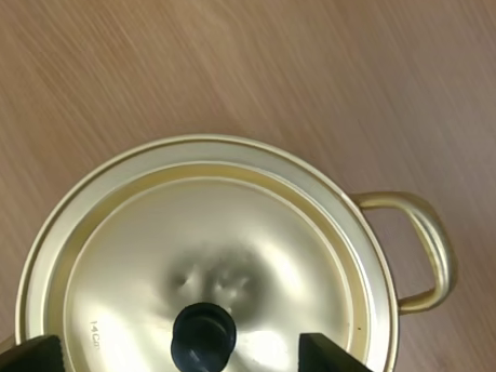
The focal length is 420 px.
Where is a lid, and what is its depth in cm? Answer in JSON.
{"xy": [181, 270], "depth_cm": 19.0}
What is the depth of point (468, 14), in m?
0.24
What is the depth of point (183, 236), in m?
0.19
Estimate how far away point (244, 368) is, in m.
0.19
